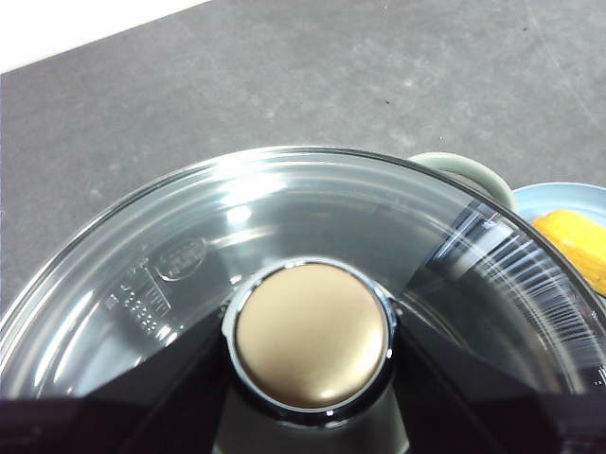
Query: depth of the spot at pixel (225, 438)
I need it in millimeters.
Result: about 108 mm
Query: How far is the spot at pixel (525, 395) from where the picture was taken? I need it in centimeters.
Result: about 7.1 cm
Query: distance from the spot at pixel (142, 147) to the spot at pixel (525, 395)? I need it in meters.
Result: about 0.411 m
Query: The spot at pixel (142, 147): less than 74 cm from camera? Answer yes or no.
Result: yes
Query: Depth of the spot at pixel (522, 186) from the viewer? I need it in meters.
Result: about 0.385 m
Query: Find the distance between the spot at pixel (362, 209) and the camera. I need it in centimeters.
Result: about 18.2 cm
